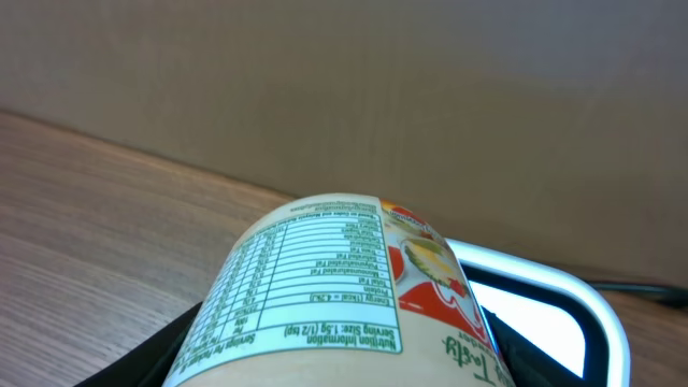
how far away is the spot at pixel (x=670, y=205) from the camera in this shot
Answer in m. 0.155
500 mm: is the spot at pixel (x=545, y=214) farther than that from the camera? No
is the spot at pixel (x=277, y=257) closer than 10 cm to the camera Yes
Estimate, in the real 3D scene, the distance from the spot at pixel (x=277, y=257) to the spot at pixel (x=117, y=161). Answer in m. 0.301
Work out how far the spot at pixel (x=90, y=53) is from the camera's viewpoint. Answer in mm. 236
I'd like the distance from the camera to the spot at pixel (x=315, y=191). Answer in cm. 25.3
